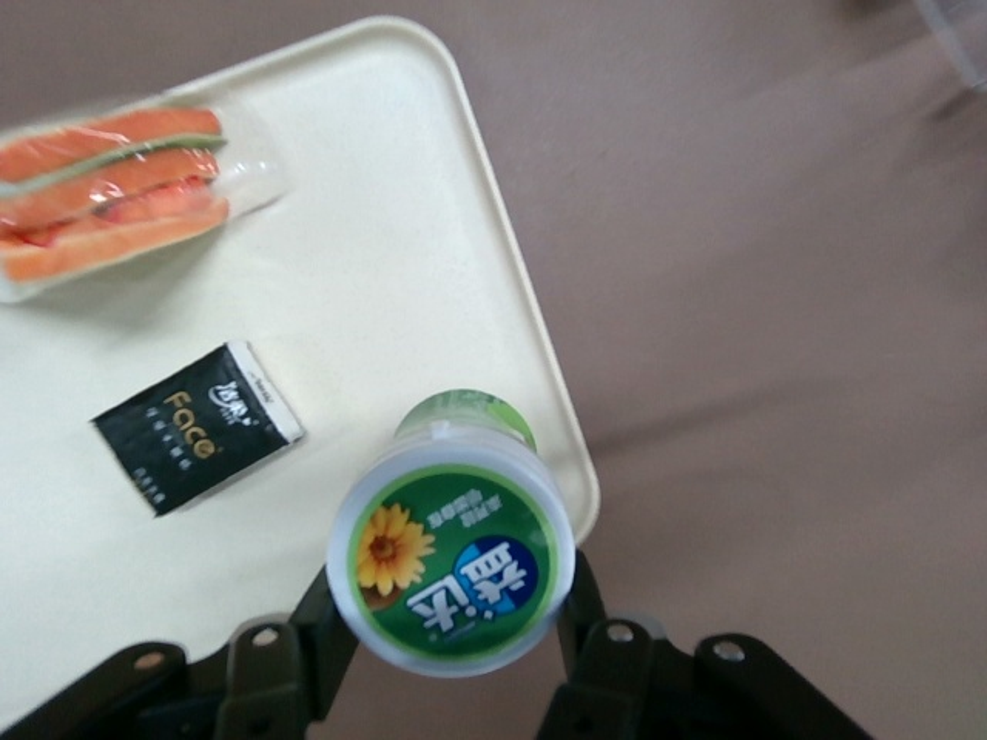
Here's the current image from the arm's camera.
[request] the depth at the green-and-yellow label? A rough figure will do.
[reply] around 13 cm
[request] is the green-and-yellow label thinner than 8 cm across
[reply] yes
